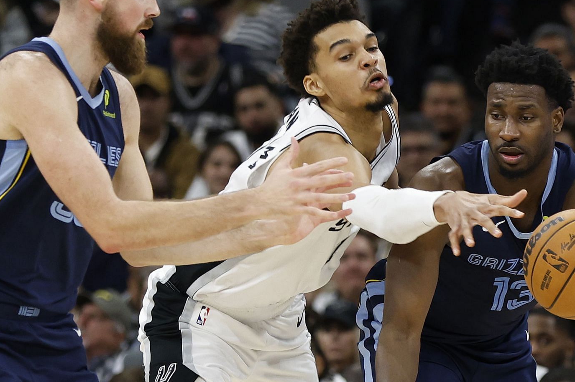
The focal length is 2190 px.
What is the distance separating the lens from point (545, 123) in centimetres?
923

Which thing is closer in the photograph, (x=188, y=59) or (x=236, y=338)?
(x=236, y=338)

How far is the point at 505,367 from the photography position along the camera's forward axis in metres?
9.83

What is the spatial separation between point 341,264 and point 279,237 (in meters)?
8.41

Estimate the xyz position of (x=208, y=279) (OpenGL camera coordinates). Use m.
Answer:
(-0.34, -0.38, -9.36)

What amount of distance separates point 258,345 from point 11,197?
2.49 meters

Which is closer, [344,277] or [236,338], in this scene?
[236,338]

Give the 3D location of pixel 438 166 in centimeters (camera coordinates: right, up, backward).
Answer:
(66, 11, -950)

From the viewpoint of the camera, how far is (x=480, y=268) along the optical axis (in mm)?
9403

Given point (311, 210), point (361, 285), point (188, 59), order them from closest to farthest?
point (311, 210), point (361, 285), point (188, 59)

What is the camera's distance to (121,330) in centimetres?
1528

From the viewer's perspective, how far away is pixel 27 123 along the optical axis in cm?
701

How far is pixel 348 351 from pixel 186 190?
10.4 feet

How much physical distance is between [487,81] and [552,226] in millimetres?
1270

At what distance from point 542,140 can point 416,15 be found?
1111 centimetres

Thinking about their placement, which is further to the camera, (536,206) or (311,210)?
(536,206)

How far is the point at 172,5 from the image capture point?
20510 mm

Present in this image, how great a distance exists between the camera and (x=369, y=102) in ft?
30.0

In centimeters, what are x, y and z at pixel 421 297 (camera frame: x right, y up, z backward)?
(55, -43, -891)

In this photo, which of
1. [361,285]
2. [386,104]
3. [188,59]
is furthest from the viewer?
[188,59]

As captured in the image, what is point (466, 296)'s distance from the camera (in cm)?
954

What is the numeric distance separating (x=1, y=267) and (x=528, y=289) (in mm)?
3004

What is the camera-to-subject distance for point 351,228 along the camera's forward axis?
30.3ft
